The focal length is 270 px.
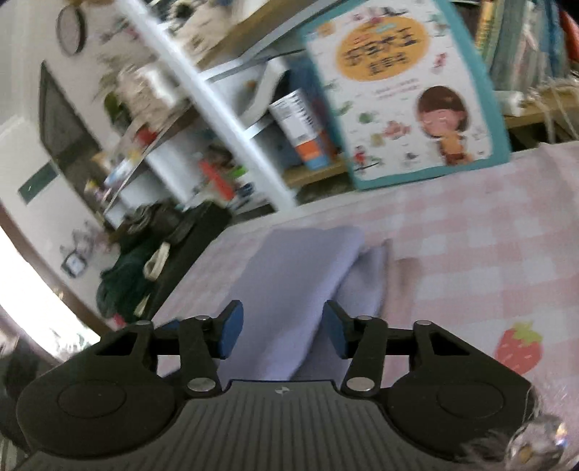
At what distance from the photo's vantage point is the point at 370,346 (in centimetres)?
7.4

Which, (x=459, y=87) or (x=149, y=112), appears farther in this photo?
(x=149, y=112)

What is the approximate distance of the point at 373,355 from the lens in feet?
0.226

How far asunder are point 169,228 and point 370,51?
55.8 cm

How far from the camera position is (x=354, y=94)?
339mm

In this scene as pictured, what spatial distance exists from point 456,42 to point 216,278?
0.532 meters

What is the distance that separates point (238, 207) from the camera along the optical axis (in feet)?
2.388

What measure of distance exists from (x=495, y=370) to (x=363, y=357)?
0.040 metres

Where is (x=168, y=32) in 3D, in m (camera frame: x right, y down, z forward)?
(-0.213, -0.395, 0.362)

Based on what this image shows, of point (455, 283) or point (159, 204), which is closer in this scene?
point (455, 283)

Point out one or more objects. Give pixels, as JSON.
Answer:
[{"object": "garment", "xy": [300, 275]}]

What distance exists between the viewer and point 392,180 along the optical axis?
360 millimetres

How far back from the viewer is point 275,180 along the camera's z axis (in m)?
0.508

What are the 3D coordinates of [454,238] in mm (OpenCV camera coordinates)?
(171, -3, 227)

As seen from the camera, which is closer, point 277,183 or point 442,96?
point 442,96

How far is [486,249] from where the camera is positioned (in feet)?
0.630

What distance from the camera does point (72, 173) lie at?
1804 mm

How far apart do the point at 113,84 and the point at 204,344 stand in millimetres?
923
